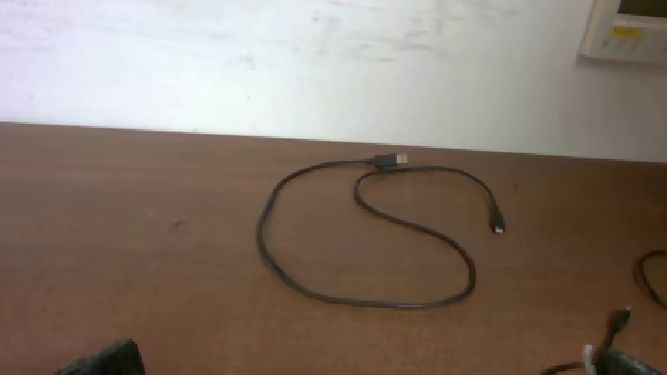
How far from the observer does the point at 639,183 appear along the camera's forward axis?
570 mm

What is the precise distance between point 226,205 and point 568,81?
1.496 ft

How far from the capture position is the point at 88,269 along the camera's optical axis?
0.374 metres

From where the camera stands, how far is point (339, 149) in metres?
0.600

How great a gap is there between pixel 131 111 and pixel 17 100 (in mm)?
136

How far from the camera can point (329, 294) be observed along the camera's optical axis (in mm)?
360

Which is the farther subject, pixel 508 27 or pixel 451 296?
pixel 508 27

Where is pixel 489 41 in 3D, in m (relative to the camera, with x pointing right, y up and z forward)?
(0.194, 0.181, 0.562)

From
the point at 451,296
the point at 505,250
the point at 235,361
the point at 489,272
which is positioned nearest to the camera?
the point at 235,361

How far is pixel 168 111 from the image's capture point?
61.0cm

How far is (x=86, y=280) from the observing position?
362 mm

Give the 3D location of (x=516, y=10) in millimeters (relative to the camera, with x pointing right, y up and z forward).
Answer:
(222, 214, 544)

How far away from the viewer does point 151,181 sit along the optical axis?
50.3 centimetres

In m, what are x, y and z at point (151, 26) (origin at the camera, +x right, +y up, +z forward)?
(-0.211, 0.188, 0.561)

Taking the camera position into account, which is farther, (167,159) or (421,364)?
(167,159)

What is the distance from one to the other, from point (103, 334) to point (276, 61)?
0.373 m

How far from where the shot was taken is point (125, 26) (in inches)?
22.12

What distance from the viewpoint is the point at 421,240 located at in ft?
1.418

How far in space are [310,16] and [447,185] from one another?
0.256 m

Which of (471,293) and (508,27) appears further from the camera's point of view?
(508,27)

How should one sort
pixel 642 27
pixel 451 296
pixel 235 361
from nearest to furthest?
1. pixel 235 361
2. pixel 451 296
3. pixel 642 27

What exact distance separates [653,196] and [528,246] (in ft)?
0.785

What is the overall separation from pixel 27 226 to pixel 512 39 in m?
0.552
